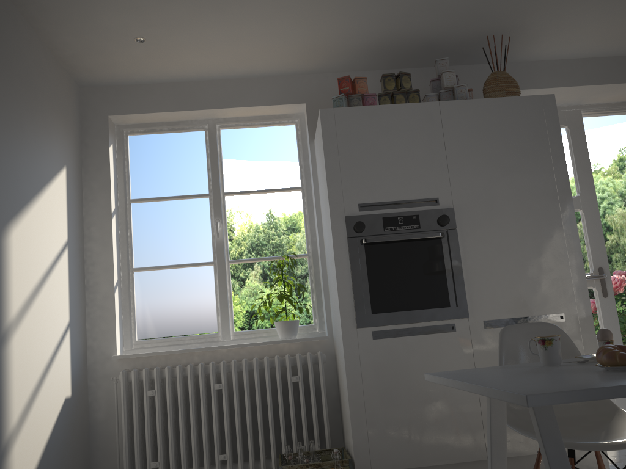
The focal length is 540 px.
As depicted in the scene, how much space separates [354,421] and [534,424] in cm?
154

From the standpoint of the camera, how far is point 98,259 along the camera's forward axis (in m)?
3.36

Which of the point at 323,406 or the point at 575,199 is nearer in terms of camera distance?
the point at 323,406

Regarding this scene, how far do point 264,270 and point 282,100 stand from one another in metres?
8.73

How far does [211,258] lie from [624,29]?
3.02 meters

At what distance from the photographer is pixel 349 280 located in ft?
9.54

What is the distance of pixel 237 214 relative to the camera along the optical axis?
39.9 ft

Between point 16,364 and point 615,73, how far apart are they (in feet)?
13.3

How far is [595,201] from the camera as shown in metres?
3.94

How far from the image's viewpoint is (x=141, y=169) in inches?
144

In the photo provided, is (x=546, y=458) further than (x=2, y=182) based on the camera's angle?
No

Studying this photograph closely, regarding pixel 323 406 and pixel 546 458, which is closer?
pixel 546 458

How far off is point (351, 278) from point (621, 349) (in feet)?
5.12

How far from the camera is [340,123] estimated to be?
10.0ft

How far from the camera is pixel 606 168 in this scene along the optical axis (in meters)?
12.3

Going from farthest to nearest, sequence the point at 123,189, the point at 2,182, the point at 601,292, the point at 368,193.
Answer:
the point at 601,292, the point at 123,189, the point at 368,193, the point at 2,182

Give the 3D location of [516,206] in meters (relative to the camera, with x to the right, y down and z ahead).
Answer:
(1.14, -0.28, 3.03)

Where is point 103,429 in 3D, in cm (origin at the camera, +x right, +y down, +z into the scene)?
(-124, 103, 320)

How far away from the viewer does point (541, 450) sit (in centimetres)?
133

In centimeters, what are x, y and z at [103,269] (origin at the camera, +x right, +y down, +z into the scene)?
(-130, 9, 335)

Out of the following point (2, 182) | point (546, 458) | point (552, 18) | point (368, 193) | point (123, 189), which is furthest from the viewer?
point (123, 189)

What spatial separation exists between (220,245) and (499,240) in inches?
68.3

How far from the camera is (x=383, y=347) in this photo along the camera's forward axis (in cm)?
286
